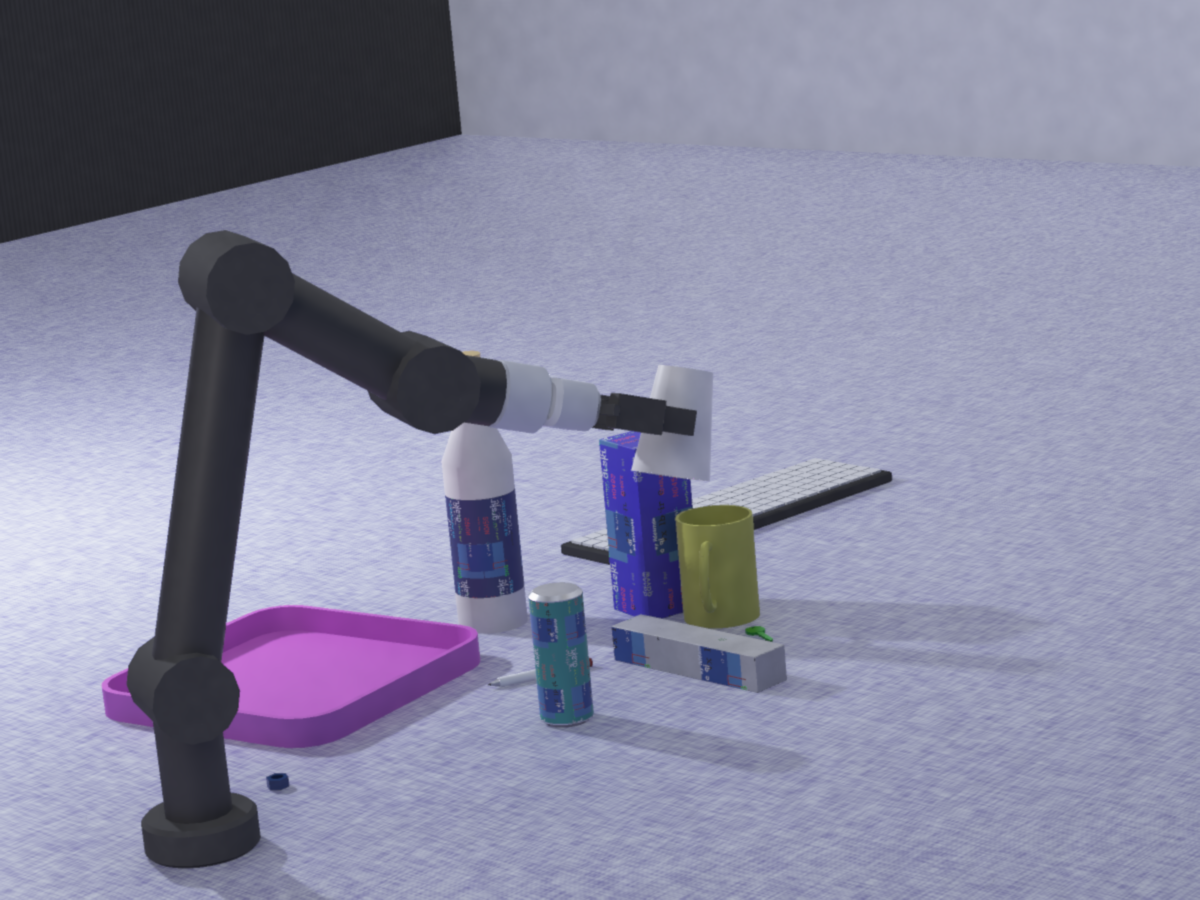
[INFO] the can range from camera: 2.9 meters.
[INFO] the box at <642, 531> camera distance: 3.2 meters.
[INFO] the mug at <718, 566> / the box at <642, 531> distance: 0.1 meters.
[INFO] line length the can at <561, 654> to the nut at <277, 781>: 0.3 meters.
